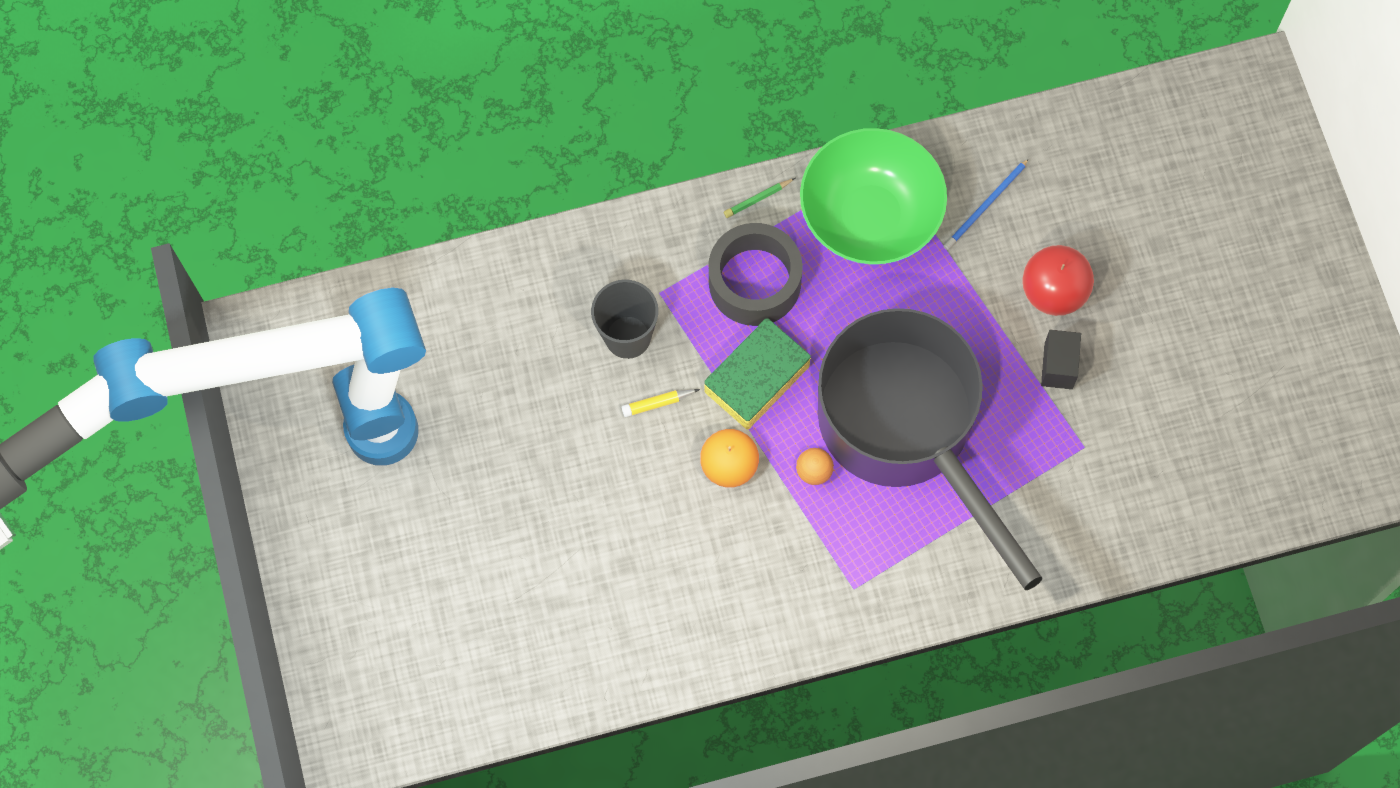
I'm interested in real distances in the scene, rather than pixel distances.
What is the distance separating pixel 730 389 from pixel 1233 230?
1.926 ft

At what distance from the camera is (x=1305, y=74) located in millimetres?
2710

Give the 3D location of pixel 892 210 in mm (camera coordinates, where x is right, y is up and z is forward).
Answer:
(212, 202, 2674)

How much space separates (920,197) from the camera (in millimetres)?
2665

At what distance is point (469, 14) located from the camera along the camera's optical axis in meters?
3.77

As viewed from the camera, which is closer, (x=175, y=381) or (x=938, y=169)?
(x=175, y=381)

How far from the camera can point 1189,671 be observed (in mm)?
2200

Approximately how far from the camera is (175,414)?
3570 mm

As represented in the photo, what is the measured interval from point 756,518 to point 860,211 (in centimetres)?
36.7

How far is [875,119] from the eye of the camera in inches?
145.79

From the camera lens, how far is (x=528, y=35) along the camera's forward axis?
375.5cm

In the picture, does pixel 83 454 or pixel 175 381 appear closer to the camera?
pixel 175 381

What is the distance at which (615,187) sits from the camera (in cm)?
367.4

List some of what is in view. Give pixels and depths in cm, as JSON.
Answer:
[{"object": "ball", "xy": [814, 466], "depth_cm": 254.7}, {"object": "pen", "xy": [985, 205], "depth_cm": 267.0}]

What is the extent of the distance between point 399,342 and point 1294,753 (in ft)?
4.46

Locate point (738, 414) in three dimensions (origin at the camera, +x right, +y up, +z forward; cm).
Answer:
(4.1, -2.2, 257.5)

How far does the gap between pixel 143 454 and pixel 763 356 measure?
51.62 inches

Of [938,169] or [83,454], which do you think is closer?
[938,169]
